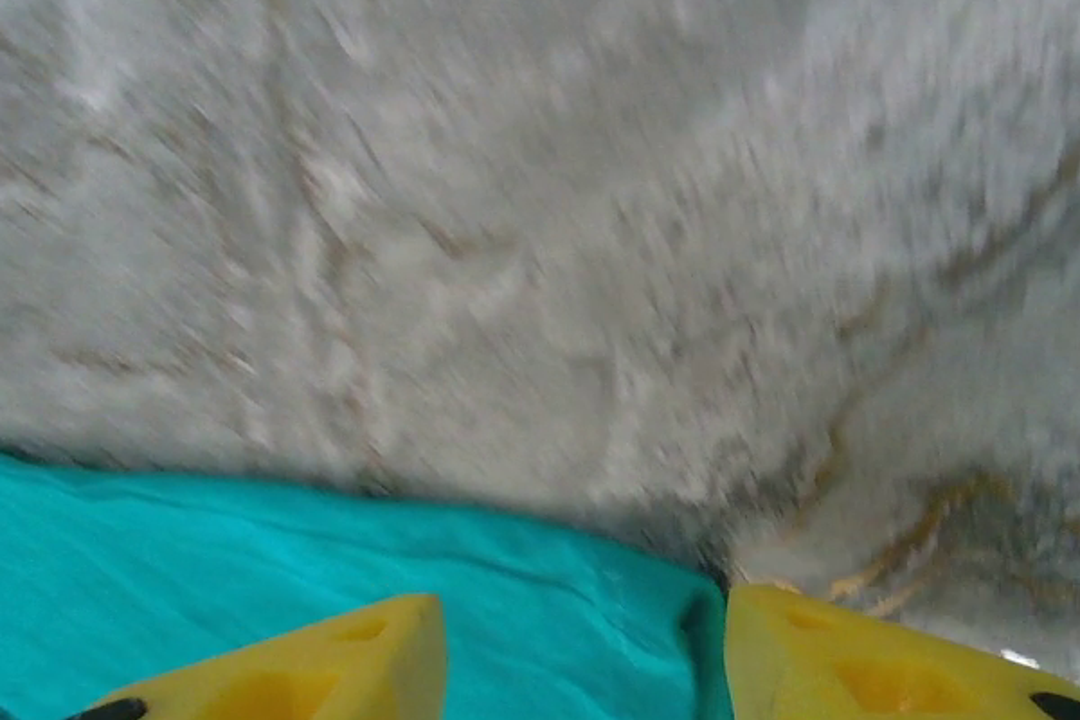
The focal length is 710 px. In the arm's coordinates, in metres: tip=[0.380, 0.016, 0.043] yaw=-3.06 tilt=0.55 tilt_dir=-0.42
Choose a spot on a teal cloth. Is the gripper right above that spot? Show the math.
Teal cloth: pixel (585, 648)
Going straight down, the gripper lands at: (660, 545)
Gap right in the picture ≈ -0.014 m
Gap up in the picture ≈ -0.022 m
Picture right, in the arm's axes = (cos(yaw), sin(yaw)) = (cos(-3.06), sin(-3.06)) = (-0.997, -0.082)
Picture up, in the arm's axes = (-sin(yaw), cos(yaw)) = (0.082, -0.997)
Move = gap right × picture right + gap up × picture up = -0.014 × (-0.997, -0.082) + (-0.022) × (0.082, -0.997) = (0.012, 0.023) m
Goal = tip + move = (0.380, 0.016) + (0.012, 0.023) = (0.392, 0.039) m
Length of the move = √(0.012² + 0.023²) = 0.026 m
Lined up (within 0.02 m)? 0.026 ≥ 0.02, so no
